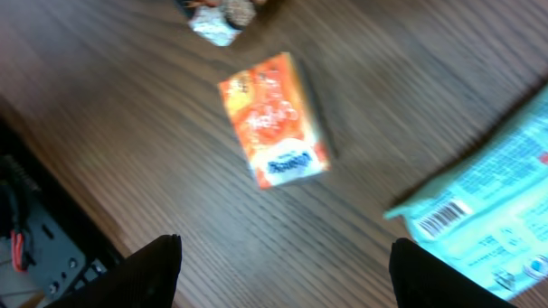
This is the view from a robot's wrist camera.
> To crop the orange pack located at (x=268, y=108) out of the photo while keeping the packet located at (x=491, y=216), which edge should you trim from: top or bottom?
top
> If you reflected this image in a mirror held along its bottom edge, would the reflection show the packet located at (x=491, y=216) to the left or right of the orange pack located at (x=268, y=108)?
right
> After mirroring the image left-to-right, which would appear higher, the orange pack located at (x=268, y=108) or the packet located at (x=491, y=216)?
the orange pack
> In the camera's view, shifting the gripper which way, right or left, would widen the sideways gap to the packet located at (x=491, y=216)?
left
